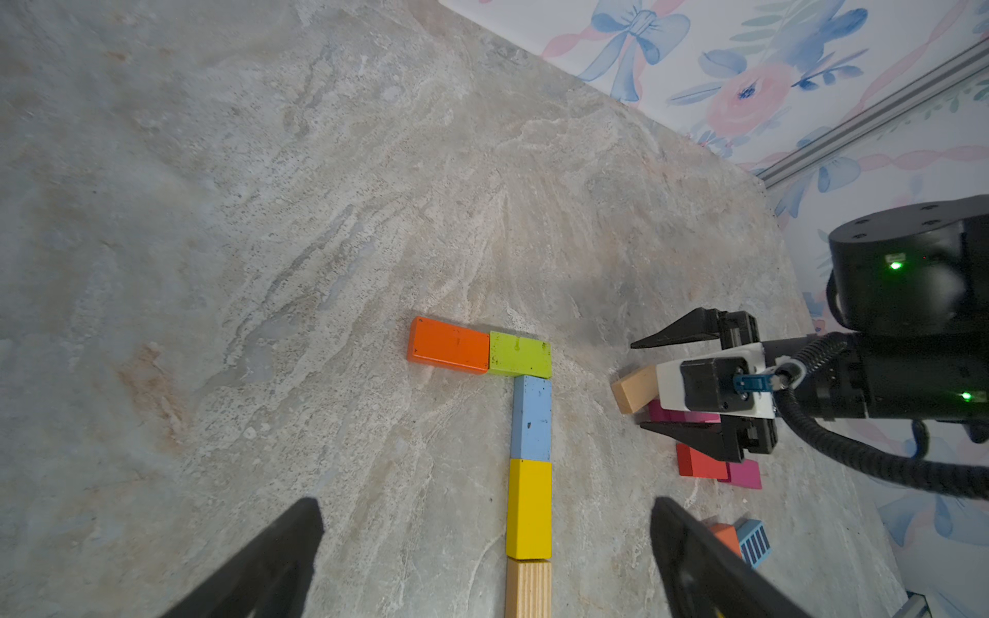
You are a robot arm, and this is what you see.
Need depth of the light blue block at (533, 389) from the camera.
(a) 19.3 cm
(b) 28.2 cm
b
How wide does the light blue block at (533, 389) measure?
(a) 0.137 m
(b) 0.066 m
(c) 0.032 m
c
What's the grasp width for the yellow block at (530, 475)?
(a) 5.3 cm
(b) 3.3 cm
b
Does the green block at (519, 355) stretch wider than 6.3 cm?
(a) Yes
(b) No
b
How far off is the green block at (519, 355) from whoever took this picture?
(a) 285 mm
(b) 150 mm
a
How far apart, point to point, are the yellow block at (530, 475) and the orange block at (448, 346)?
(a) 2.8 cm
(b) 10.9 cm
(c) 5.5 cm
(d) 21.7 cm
b
